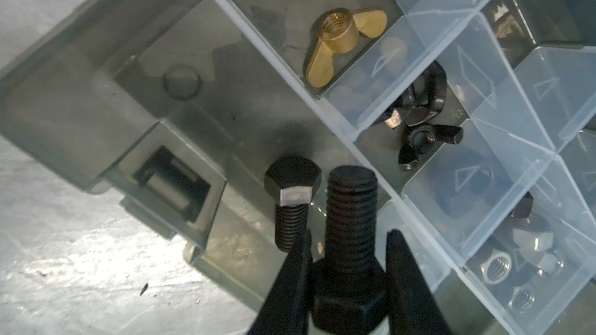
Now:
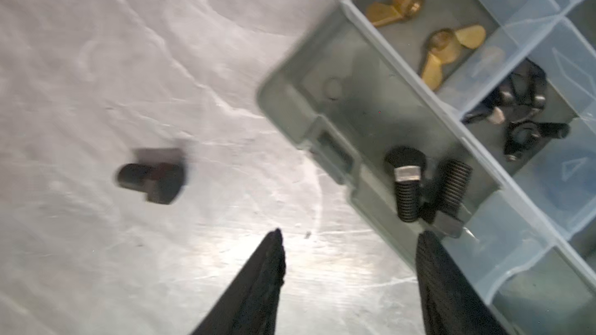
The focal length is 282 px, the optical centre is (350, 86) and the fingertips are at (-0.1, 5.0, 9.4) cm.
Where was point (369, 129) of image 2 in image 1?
[241, 135]
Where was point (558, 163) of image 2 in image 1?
[451, 170]
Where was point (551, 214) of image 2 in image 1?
[444, 231]
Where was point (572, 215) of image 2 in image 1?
[467, 234]
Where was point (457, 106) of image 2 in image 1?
[353, 116]
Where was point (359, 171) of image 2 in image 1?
[220, 196]
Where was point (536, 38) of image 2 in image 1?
[448, 36]
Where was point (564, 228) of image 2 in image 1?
[459, 253]
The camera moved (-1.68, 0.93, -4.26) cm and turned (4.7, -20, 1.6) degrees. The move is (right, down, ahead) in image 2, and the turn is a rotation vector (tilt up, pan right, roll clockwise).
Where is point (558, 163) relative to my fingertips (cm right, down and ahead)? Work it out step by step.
In image 1: (451, 170)
Lens distortion: small
Corrected for the turn = (451, 170) rotated by (-4.7, 20, -1.6) degrees = (594, 214)
Parallax in y = 214 − 163 = 51 px
Pixels from centre = 214 − 86 = 128 px
Depth = (focal length × move down − pixels from centre × move ahead) / parallax = (282 × 0.93 − 128 × (-4.26)) / 51 = (262.26 − (-545.28)) / 51 = 807.54 / 51 = 15.8 cm
Right of the camera ≈ 11.8 cm
Down from the camera ≈ 4.1 cm
From the fingertips = (right, down, depth) − fingertips = (11.8, 4.1, 15.8) − (-0.1, 5.0, 9.4) = (11.9, -0.9, 6.4) cm
Between the fingers? no
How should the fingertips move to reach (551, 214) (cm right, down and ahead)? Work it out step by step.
In image 1: (444, 231)
Lens distortion: small
Corrected for the turn = (444, 231) rotated by (-4.7, 20, -1.6) degrees = (590, 294)
Parallax in y = 294 − 214 = 80 px
Pixels from centre = 294 − 86 = 208 px
Depth = (focal length × move down − pixels from centre × move ahead) / parallax = (282 × 0.93 − 208 × (-4.26)) / 80 = (262.26 − (-886.08)) / 80 = 1148.34 / 80 = 14.4 cm
Right of the camera ≈ 10.3 cm
Down from the camera ≈ 6.1 cm
From the fingertips = (right, down, depth) − fingertips = (10.3, 6.1, 14.4) − (-0.1, 5.0, 9.4) = (10.4, 1.1, 5.0) cm
Between the fingers? no
